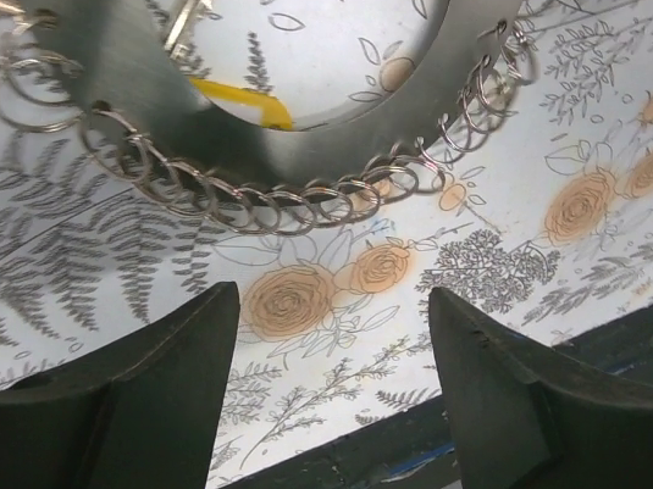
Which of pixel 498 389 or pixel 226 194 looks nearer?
pixel 498 389

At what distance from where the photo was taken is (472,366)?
0.332ft

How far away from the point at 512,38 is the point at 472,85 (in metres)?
0.02

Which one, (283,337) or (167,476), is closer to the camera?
(167,476)

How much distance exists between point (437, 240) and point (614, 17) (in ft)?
0.35

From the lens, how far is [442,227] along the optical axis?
8.02 inches

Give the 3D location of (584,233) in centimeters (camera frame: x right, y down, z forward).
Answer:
(13.2, -0.6, 24.0)

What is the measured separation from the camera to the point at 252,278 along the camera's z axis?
0.18 m

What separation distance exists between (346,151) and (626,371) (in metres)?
0.32

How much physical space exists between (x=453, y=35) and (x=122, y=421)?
145 millimetres

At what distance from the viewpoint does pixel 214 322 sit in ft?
0.41

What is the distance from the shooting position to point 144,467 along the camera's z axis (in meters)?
0.08

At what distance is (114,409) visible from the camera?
0.07 meters

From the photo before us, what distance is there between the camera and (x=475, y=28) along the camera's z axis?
15.5 cm

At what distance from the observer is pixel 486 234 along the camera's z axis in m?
0.22

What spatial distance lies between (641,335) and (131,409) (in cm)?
36.4

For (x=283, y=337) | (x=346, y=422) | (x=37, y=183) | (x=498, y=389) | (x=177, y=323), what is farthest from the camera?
(x=346, y=422)

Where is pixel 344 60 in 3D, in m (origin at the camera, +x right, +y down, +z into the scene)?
(0.006, -0.057, 0.148)

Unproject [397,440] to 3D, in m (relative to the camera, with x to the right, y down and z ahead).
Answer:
(0.045, 0.123, 0.299)

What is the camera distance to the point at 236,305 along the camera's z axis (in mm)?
155

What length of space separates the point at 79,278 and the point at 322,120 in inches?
3.80

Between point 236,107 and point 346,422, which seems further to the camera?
point 346,422

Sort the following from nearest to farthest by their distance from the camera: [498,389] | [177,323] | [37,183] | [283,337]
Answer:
[498,389] → [177,323] → [37,183] → [283,337]
